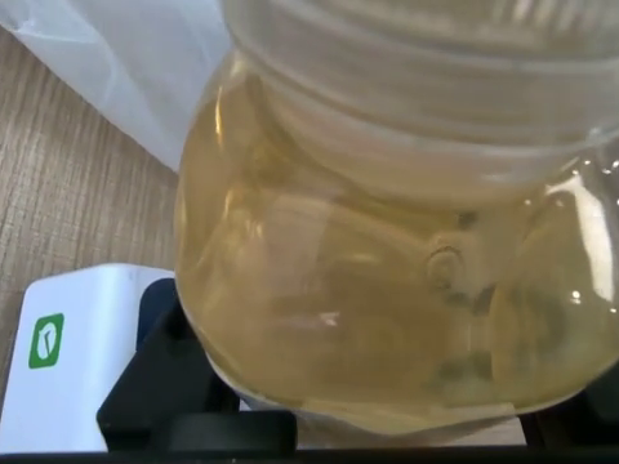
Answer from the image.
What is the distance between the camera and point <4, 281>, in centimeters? 15.8
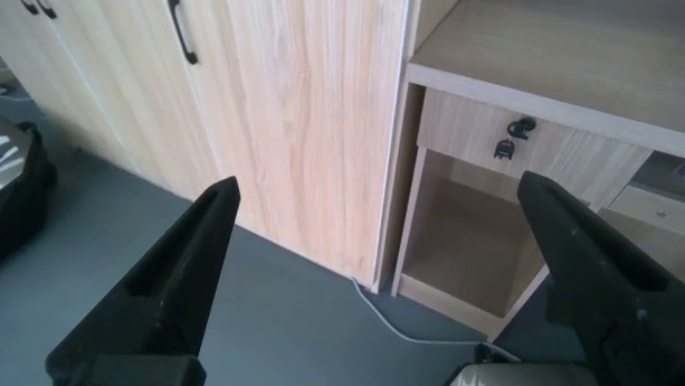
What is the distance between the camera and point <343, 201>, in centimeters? 76.5
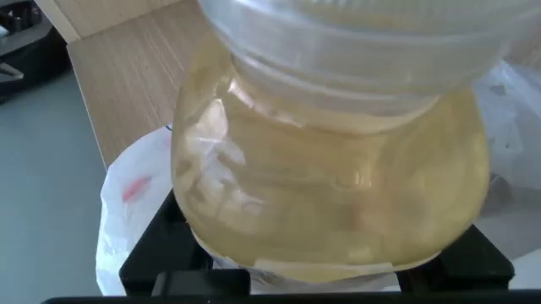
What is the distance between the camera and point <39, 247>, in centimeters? 94.8
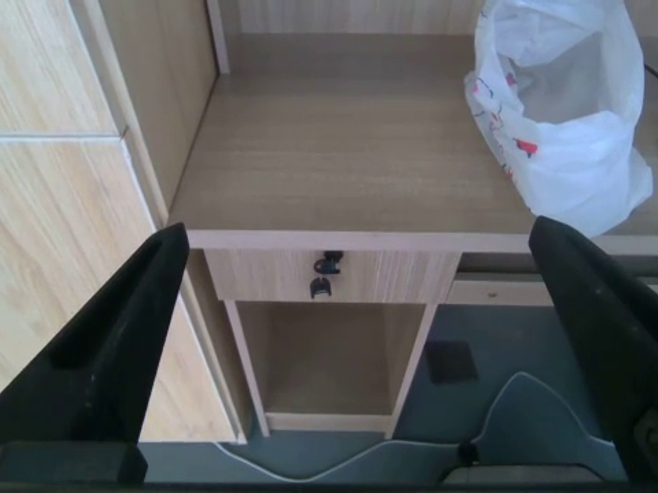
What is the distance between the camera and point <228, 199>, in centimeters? 48.4
